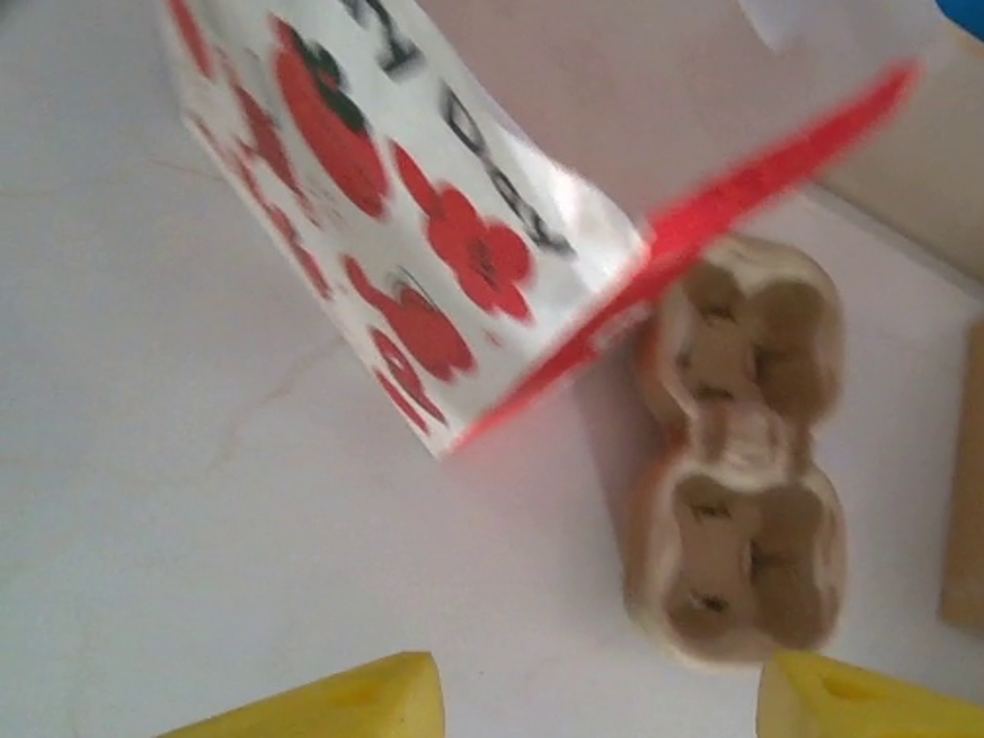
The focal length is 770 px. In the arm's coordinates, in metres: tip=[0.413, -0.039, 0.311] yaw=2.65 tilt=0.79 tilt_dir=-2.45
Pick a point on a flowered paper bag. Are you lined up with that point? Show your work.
Flowered paper bag: at (360, 153)
Going straight down, the gripper lands at: (377, 638)
Gap right in the image ≈ -0.030 m
Gap up in the image ≈ 0.130 m
Image right, in the arm's axes = (cos(yaw), sin(yaw)) = (cos(2.65), sin(2.65)) = (-0.882, 0.472)
Image up, in the arm's axes = (-sin(yaw), cos(yaw)) = (-0.472, -0.882)
Move = gap right × image right + gap up × image up = -0.030 × (-0.882, 0.472) + 0.130 × (-0.472, -0.882) = (-0.035, -0.129) m
New position = tip + move = (0.413, -0.039) + (-0.035, -0.129) = (0.378, -0.168) m
Length of the move = √((-0.035)² + (-0.129)²) = 0.134 m
Lined up (within 0.02 m)? 0.134 ≥ 0.02, so no
